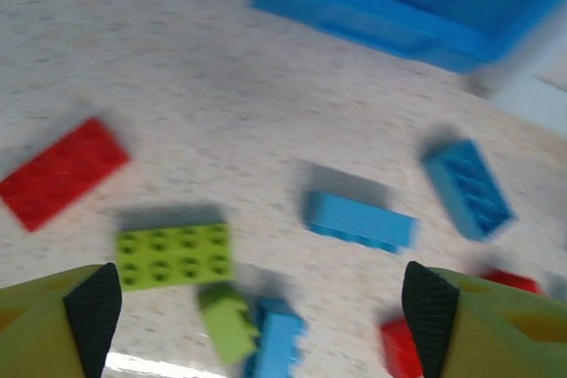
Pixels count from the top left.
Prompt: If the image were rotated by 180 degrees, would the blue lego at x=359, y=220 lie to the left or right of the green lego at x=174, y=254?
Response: left

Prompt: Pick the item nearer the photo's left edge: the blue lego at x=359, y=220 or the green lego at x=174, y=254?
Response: the green lego

